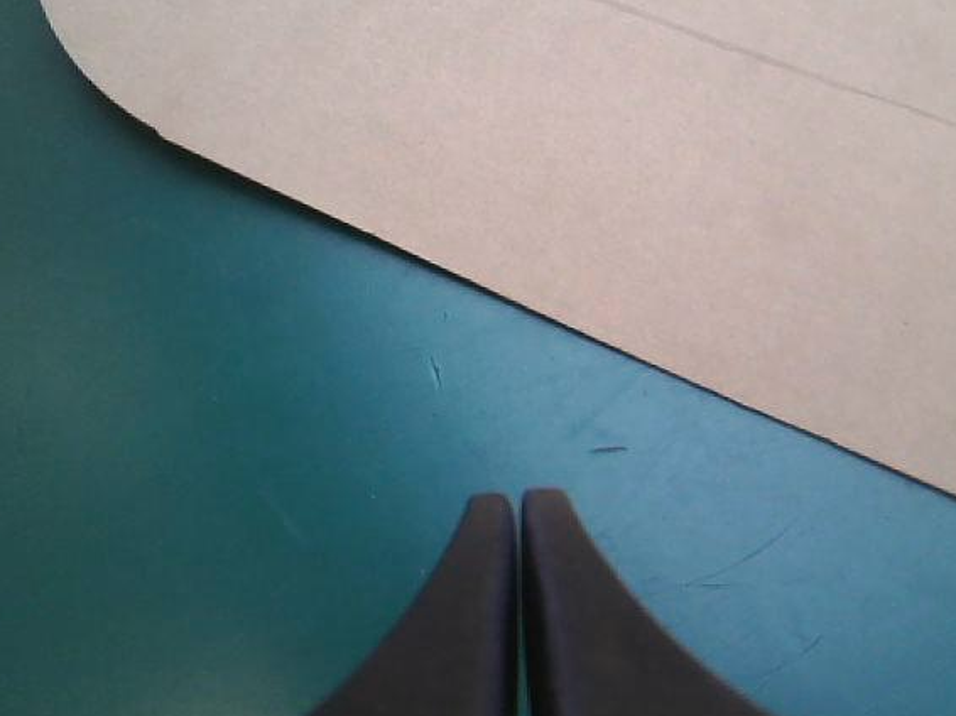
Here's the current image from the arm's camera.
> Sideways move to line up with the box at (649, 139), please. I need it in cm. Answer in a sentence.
Measured sideways from the fingers, the position of the box at (649, 139) is 4.2 centimeters to the right.
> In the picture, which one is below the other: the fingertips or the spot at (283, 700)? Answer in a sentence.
In the picture, the spot at (283, 700) is below the fingertips.
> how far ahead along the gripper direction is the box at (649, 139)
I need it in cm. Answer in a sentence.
Projected onto the approach axis, the distance from the fingertips to the box at (649, 139) comes to 15.3 centimeters.
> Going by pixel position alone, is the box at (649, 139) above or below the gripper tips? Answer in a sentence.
The box at (649, 139) appears above the gripper tips in the photo.
